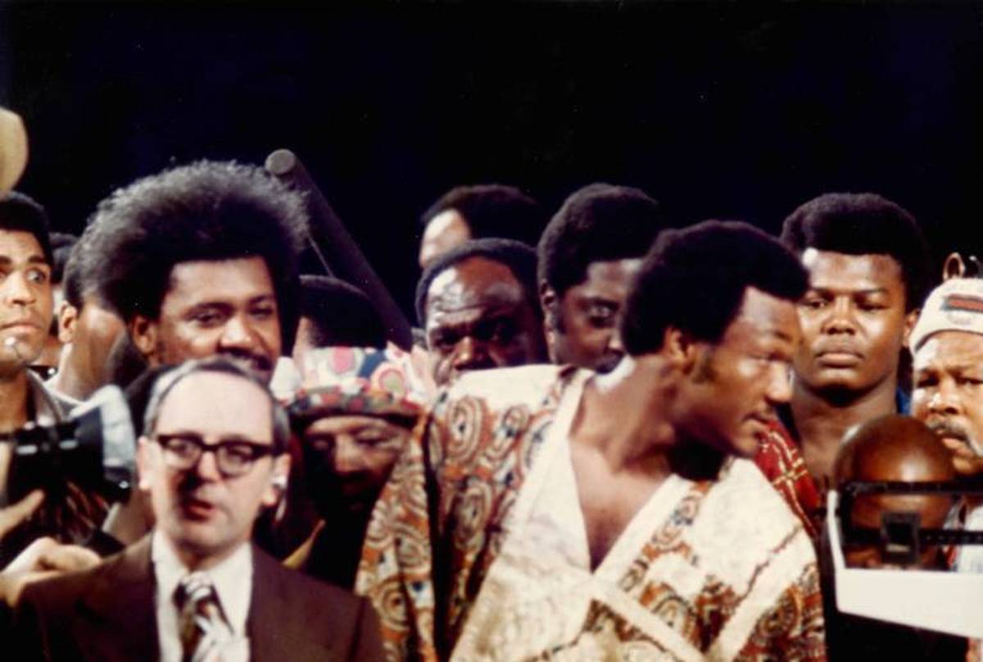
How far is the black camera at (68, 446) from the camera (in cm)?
552.7
